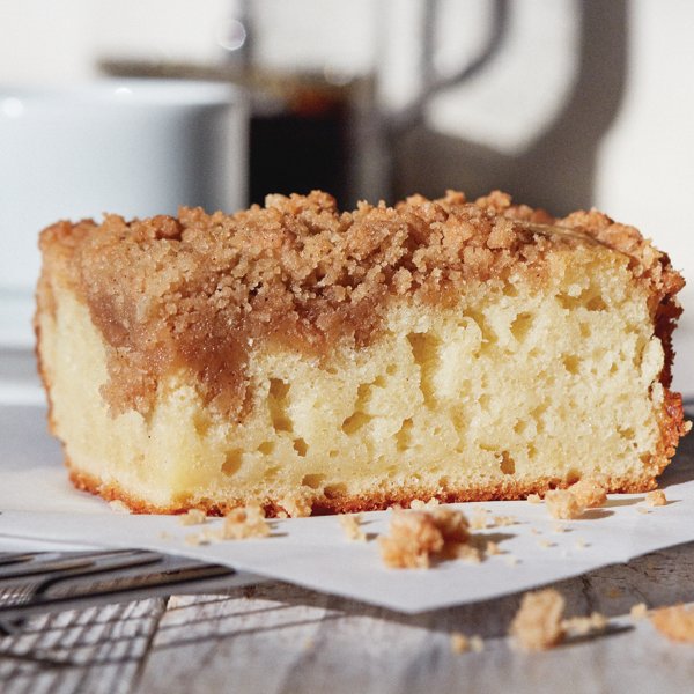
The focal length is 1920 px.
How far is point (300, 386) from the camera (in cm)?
30.7
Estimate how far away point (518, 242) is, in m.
0.32
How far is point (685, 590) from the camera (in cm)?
28.9
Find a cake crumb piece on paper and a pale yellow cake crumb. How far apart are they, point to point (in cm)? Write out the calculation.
Cake crumb piece on paper: pixel (425, 538), depth ≈ 27.6 cm
Pale yellow cake crumb: pixel (539, 620), depth ≈ 26.2 cm
Offset across the image ≈ 1.8 cm
Depth offset = 27.6 - 26.2 = 1.4 cm
Distance = √(offset across the image² + depth offset²) = √(1.8² + 1.4²) = 2.3 cm
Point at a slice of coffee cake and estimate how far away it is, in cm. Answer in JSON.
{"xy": [355, 354], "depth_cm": 30.9}
